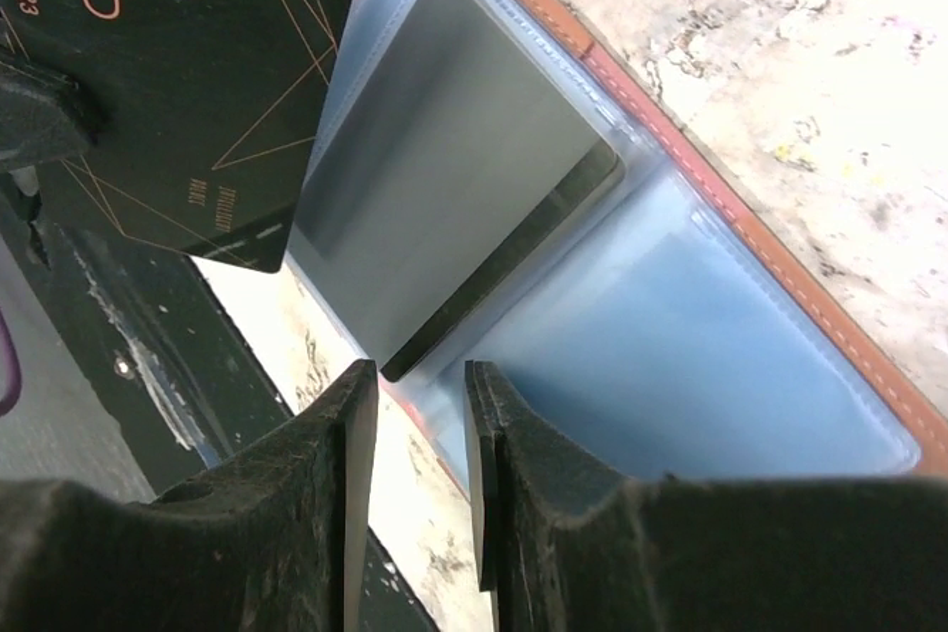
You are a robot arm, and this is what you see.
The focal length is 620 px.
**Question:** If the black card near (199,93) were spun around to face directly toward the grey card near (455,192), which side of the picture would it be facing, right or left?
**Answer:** right

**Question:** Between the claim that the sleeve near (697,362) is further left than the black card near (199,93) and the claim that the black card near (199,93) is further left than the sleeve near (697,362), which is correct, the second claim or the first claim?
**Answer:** the second claim

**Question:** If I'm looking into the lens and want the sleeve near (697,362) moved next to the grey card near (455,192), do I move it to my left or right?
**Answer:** right

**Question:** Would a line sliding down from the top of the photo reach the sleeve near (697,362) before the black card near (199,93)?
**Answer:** no

